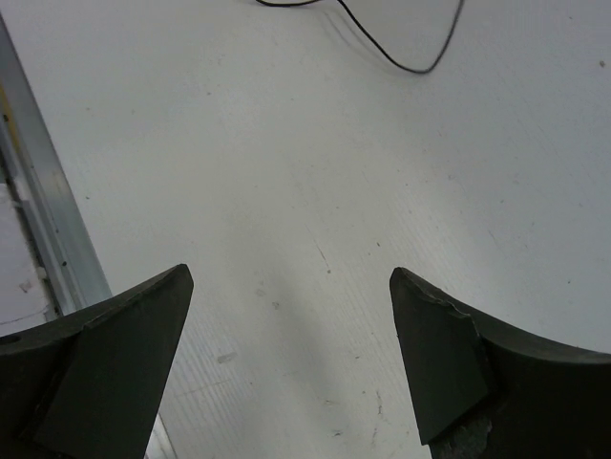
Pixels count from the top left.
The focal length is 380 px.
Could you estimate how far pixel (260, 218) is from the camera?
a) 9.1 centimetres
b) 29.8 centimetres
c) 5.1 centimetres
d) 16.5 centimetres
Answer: b
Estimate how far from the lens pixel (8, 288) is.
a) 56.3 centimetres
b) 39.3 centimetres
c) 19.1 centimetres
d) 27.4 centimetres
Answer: d
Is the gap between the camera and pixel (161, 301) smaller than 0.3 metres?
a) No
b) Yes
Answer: b
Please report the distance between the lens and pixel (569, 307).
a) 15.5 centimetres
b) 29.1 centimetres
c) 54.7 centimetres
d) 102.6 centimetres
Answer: b
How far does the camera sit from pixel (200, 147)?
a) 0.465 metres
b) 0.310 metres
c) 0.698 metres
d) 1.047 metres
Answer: b
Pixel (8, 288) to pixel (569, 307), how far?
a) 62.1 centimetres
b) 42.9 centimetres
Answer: b
